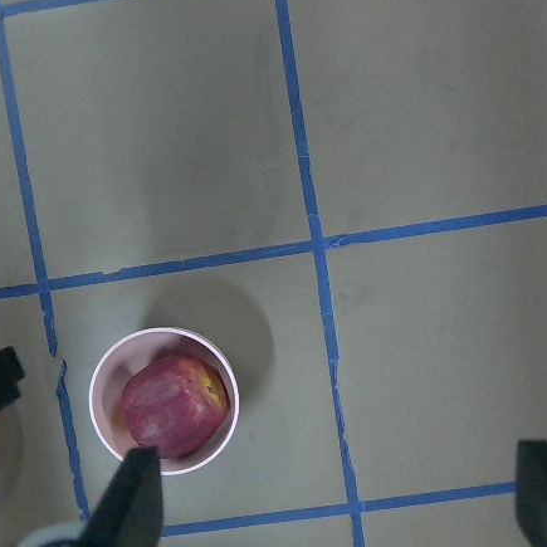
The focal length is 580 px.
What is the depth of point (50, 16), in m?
0.50
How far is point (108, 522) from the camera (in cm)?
11.2
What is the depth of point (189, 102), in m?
0.50
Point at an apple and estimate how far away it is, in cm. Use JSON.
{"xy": [176, 405], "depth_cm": 46.5}
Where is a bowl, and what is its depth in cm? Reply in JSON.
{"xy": [140, 348], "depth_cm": 50.4}
